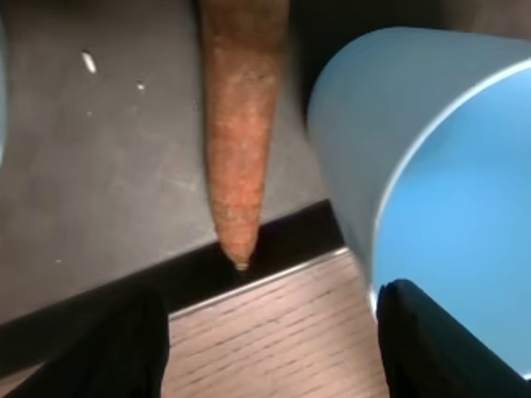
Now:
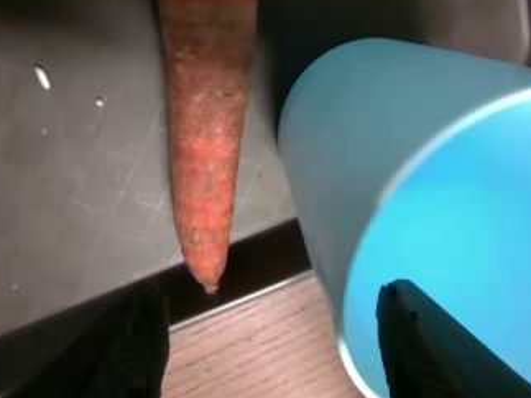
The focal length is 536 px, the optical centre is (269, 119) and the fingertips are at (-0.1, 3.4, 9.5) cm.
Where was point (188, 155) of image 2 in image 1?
[223, 134]
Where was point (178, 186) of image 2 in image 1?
[213, 165]
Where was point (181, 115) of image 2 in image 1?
[218, 96]
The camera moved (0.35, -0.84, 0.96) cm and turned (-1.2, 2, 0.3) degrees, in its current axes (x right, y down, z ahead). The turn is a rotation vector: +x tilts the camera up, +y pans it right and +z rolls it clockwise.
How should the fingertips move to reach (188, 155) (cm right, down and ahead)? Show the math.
Match in image 1: (223, 134)
Lens distortion: small
Corrected for the turn = (223, 134) rotated by (1.2, -2, -0.3) degrees = (204, 123)
Disparity in y = 123 − 155 = -32 px
Pixels from centre = 123 − 119 = 4 px
Depth = (focal length × move down − pixels from centre × move ahead) / disparity = (536 × (-0.84) − 4 × 0.96) / (-32) = (-450.24 − 3.84) / (-32) = -454.08 / (-32) = 14.2 cm
Right of the camera = (x − centre x) × depth / focal length = (188 − 269) × 14.2 / 536 = -2.1 cm
Down from the camera = (y − centre y) × depth / focal length = (155 − 119) × 14.2 / 536 = 1.0 cm
Offset = (right, down, depth) − fingertips = (-2.1, 1.0, 14.2) − (-0.1, 3.4, 9.5) = (-2.0, -2.4, 4.7) cm
Between the fingers? no
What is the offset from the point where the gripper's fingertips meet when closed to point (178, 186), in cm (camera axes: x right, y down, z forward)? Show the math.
Match in image 1: (213, 165)
Lens distortion: small
Corrected for the turn = (213, 165) rotated by (1.2, -2, -0.3) degrees = (194, 154)
Disparity in y = 154 − 186 = -32 px
Pixels from centre = 154 − 119 = 35 px
Depth = (focal length × move down − pixels from centre × move ahead) / disparity = (536 × (-0.84) − 35 × 0.96) / (-32) = (-450.24 − 33.6) / (-32) = -483.84 / (-32) = 15.1 cm
Right of the camera = (x − centre x) × depth / focal length = (178 − 269) × 15.1 / 536 = -2.6 cm
Down from the camera = (y − centre y) × depth / focal length = (186 − 119) × 15.1 / 536 = 1.9 cm
Offset = (right, down, depth) − fingertips = (-2.6, 1.9, 15.1) − (-0.1, 3.4, 9.5) = (-2.5, -1.5, 5.6) cm
Between the fingers? no
